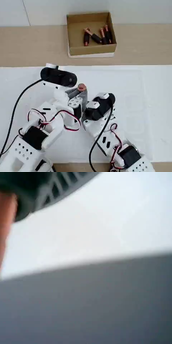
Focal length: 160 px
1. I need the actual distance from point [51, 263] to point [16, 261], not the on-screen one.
approx 0.066 meters
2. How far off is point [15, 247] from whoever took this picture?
Point [15, 247] sits about 0.307 meters away.
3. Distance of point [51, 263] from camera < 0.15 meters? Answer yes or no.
no
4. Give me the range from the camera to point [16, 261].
I'd say 0.282 meters.
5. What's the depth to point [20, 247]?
0.306 meters.
